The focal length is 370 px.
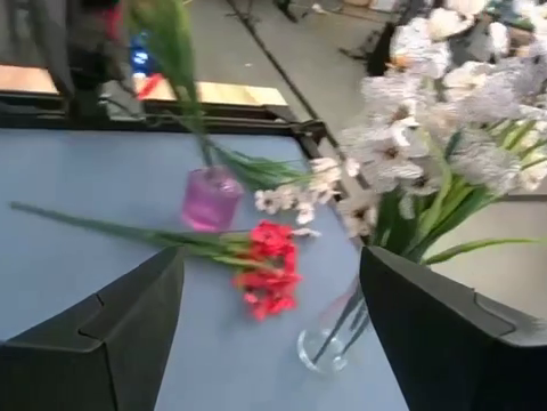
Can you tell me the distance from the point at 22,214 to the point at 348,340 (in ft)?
1.309

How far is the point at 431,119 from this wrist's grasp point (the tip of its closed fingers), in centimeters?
10.5

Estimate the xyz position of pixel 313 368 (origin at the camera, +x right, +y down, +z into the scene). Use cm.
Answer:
(4.1, 16.7, 38.5)

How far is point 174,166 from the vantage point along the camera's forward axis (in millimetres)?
547

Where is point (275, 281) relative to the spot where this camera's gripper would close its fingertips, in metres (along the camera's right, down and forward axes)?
(-0.001, 0.070, 0.317)

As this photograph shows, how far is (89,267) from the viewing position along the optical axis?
38.5cm

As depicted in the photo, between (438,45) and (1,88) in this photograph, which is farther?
(1,88)

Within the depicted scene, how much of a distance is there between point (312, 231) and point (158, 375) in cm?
44.7

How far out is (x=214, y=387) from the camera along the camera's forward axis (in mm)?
340

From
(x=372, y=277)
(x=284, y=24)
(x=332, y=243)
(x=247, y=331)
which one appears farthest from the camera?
(x=284, y=24)

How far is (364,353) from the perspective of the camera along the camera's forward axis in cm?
41.7

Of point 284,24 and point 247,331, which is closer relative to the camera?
point 247,331

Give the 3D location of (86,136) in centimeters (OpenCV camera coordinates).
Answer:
(-28.3, -10.4, 53.4)

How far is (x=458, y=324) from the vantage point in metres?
0.070

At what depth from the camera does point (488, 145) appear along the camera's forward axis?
171 mm

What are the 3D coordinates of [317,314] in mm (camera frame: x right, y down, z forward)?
(50, 127, 436)

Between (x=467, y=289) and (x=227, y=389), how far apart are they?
316 mm

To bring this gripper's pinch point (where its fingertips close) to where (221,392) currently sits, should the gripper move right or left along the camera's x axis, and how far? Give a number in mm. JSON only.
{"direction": "left", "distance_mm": 51}

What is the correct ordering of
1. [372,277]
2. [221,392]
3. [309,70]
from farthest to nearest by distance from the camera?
1. [309,70]
2. [221,392]
3. [372,277]

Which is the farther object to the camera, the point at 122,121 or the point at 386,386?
the point at 122,121

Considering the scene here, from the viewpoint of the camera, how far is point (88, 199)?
45.1 centimetres

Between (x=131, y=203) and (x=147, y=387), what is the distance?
0.427 metres

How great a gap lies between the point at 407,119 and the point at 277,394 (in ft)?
0.966

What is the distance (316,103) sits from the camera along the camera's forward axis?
276.0 cm

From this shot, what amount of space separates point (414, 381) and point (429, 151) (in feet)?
0.355

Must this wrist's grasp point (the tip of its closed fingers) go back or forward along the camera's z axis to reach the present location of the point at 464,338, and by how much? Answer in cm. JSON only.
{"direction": "back", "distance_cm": 4.1}

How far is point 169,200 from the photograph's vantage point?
493 mm
